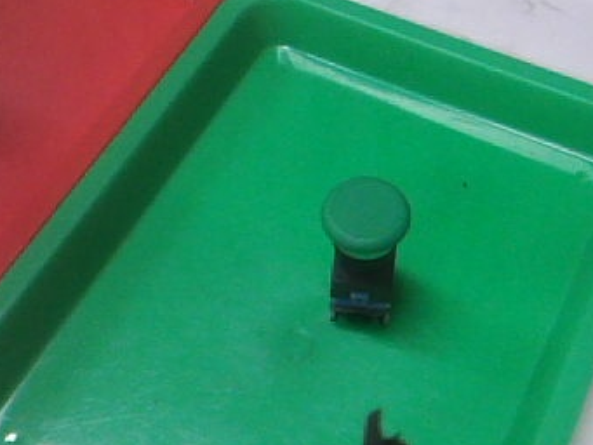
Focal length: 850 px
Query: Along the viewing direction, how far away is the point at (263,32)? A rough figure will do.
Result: 51 centimeters
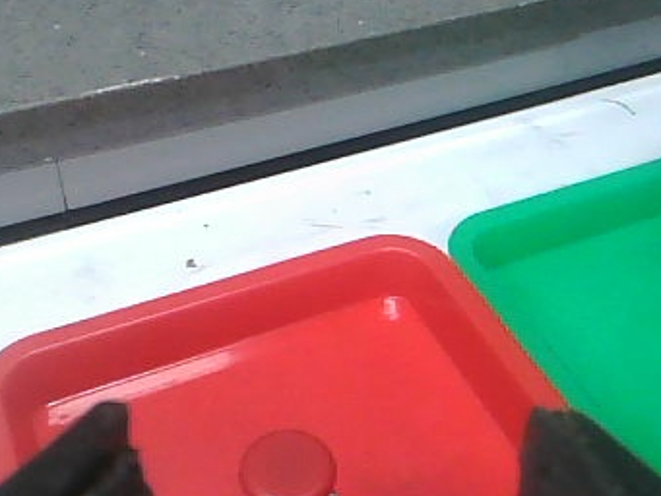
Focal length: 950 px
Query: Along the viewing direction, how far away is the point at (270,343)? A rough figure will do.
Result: 53 centimeters
